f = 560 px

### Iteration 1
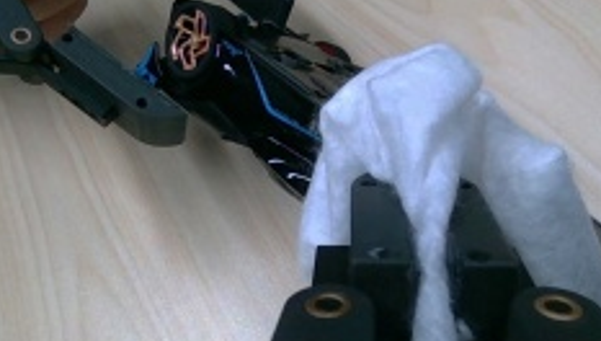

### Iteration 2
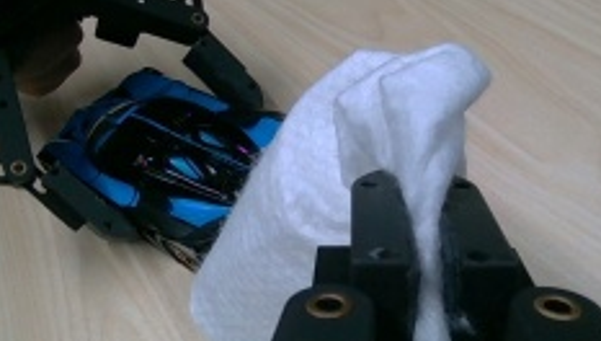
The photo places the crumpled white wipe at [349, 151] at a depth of 11.7 cm.
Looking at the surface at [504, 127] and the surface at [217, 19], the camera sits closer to the surface at [504, 127].
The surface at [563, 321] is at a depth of 6.3 cm.
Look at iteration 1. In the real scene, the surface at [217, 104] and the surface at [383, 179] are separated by 9.0 cm, point to point.
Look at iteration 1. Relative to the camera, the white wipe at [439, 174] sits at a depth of 9.0 cm.
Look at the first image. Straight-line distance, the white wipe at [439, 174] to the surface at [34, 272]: 17.6 cm.
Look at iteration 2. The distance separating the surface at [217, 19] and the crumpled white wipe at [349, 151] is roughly 24.7 cm.
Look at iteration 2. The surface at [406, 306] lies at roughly 7.5 cm from the camera.
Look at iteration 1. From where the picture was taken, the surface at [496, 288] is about 7.3 cm away.
